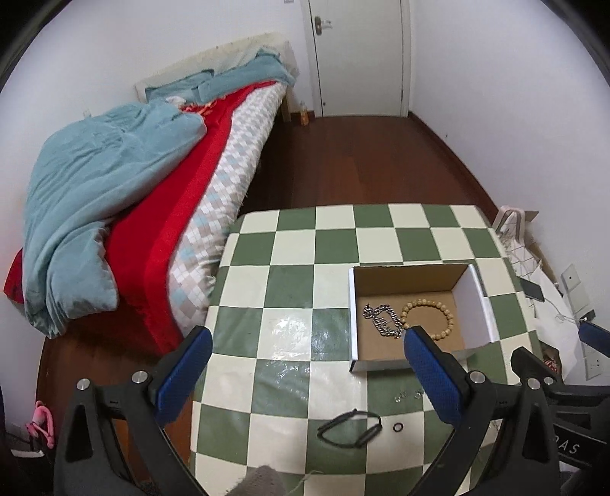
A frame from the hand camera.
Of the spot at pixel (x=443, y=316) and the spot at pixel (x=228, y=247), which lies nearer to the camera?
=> spot at pixel (x=443, y=316)
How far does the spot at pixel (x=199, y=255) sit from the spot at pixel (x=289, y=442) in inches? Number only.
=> 14.5
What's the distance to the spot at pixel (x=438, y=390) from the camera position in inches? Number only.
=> 2.7
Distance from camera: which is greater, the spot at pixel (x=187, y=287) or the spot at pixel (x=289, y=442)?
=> spot at pixel (x=187, y=287)
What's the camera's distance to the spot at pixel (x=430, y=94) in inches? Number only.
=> 53.3
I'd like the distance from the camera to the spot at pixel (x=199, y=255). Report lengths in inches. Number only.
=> 17.0
